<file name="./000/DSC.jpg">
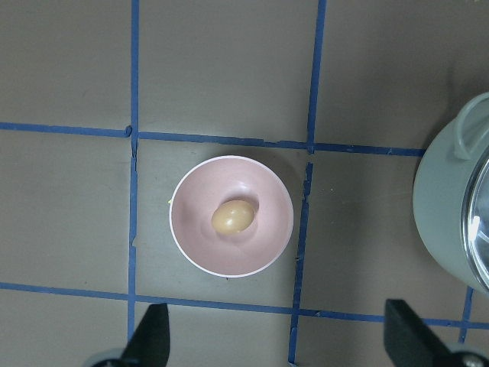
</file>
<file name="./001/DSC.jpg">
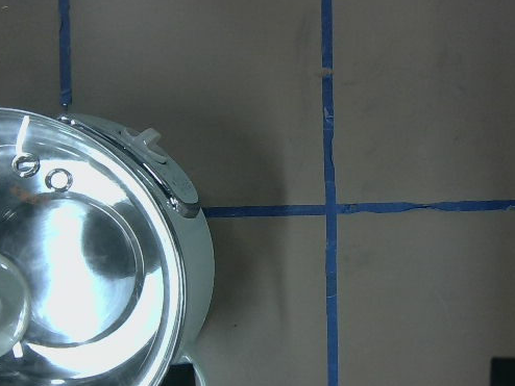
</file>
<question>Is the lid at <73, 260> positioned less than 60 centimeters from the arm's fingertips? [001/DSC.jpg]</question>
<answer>Yep</answer>
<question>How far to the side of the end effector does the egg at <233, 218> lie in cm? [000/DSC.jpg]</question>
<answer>3.0 centimeters to the left</answer>
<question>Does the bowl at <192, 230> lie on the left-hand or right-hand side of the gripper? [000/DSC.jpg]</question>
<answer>Left</answer>
